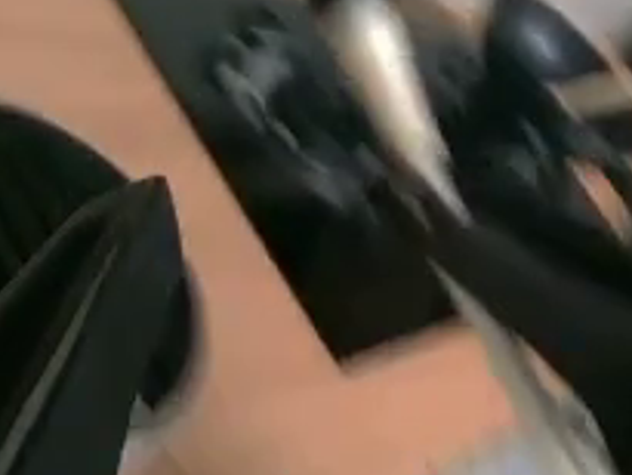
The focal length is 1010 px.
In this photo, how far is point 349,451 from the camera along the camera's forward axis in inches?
28.91

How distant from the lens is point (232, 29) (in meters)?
0.997

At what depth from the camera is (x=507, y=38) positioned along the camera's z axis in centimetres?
101.0

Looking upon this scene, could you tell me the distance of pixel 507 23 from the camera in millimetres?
1012

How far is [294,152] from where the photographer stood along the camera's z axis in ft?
3.091

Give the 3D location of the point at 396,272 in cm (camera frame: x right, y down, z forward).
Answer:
(7.8, 3.3, 94.2)

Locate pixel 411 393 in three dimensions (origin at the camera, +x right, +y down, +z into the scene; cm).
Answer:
(8.2, 13.0, 84.0)

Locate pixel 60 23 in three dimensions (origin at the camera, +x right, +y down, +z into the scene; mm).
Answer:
(-192, -165, 819)

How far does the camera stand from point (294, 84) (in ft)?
3.302

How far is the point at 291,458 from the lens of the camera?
687 mm

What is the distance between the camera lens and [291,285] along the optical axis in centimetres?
81.1

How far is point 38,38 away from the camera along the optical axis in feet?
2.586
